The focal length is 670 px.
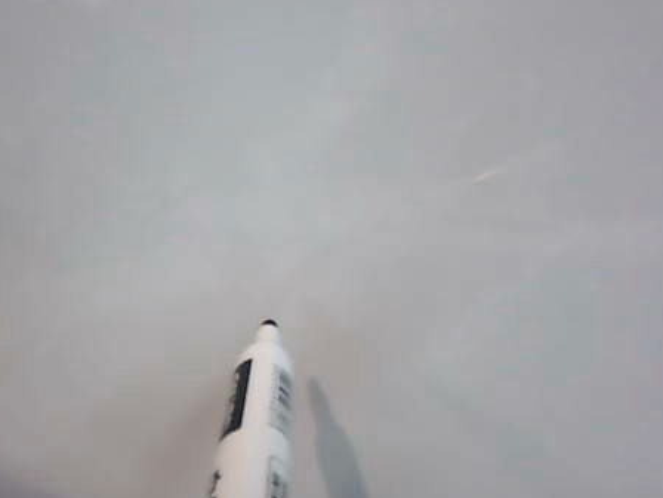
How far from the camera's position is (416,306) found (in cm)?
21.4

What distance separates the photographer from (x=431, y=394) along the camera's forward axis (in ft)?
0.72

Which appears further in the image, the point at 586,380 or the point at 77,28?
the point at 77,28

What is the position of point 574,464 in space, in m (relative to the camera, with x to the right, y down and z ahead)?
(0.071, 0.063, 0.198)

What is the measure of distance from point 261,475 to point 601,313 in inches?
4.23

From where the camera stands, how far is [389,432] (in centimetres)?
23.3

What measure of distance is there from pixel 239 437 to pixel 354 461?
0.407 feet

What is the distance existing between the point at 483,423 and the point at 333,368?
0.186 ft

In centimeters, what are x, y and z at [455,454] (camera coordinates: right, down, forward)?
(4.0, 6.7, 22.0)

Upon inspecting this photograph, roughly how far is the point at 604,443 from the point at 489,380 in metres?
0.04

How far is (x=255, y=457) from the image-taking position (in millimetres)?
127

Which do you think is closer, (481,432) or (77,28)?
(481,432)

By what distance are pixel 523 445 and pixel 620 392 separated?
35mm

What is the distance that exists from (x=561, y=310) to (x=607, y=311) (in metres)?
0.01

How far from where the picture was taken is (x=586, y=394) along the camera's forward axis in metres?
0.19

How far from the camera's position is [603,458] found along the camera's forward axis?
0.633 ft

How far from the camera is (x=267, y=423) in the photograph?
0.14 metres

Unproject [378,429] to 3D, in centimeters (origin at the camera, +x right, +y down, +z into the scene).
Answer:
(1.6, 6.4, 23.6)

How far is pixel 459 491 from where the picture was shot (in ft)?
0.73

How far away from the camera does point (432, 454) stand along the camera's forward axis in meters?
0.23
